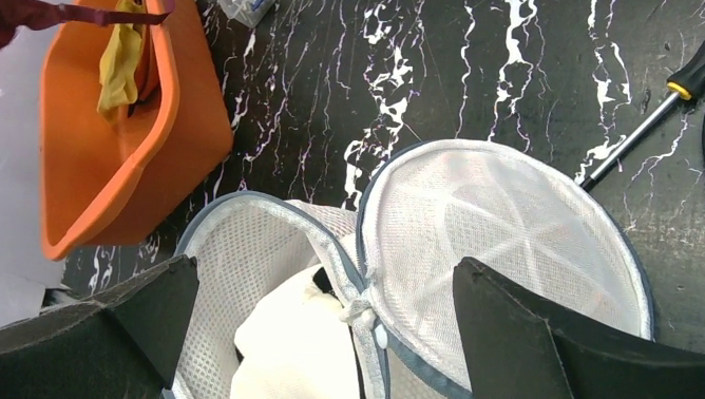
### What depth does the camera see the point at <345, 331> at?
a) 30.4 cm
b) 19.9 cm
a)

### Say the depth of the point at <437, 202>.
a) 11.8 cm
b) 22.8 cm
b)

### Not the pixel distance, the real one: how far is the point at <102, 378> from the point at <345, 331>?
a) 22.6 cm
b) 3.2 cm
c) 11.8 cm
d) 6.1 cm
a)

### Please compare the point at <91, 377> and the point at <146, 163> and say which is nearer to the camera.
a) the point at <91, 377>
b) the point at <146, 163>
a)

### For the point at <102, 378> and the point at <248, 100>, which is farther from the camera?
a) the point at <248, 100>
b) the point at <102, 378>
a)

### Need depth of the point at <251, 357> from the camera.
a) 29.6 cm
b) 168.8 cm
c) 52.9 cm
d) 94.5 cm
a)

